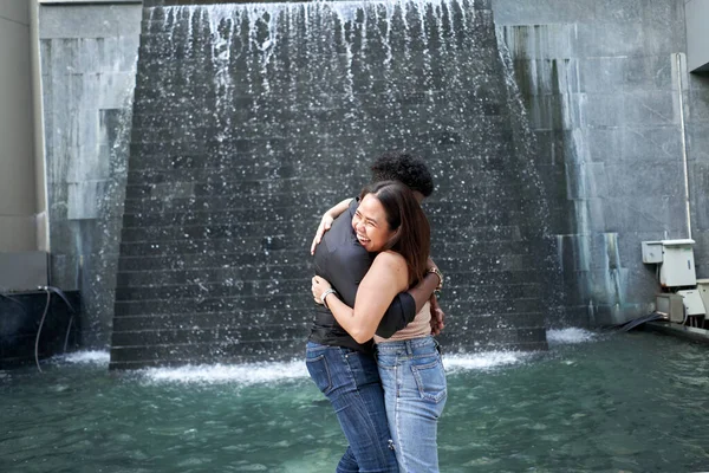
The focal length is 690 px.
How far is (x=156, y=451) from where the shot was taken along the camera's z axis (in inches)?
157

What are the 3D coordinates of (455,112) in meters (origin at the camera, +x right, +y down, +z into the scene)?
(1.10, -1.34, 7.55)

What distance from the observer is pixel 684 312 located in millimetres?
8211

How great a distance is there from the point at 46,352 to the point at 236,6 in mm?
4589

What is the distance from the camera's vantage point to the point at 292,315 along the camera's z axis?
6598mm

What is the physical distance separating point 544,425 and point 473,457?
0.76 metres

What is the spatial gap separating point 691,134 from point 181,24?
651cm

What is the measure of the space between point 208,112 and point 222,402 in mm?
3590

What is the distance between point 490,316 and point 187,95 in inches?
159

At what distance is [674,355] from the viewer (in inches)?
254

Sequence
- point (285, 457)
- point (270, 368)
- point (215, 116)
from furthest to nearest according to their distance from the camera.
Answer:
point (215, 116)
point (270, 368)
point (285, 457)

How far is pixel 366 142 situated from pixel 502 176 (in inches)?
57.6

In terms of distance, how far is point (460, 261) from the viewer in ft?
22.3

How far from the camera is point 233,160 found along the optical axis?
23.8 ft

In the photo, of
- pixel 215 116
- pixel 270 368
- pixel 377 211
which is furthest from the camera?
pixel 215 116

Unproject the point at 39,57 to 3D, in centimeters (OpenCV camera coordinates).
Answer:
(-393, -224, 867)

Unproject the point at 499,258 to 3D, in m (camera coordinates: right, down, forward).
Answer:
(1.42, 0.21, 6.80)

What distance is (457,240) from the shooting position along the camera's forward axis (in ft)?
22.6

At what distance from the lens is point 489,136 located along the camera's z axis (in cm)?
743

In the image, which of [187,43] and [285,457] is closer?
[285,457]

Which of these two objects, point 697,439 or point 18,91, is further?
point 18,91

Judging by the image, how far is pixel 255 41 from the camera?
8117mm

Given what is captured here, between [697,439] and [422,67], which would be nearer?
[697,439]
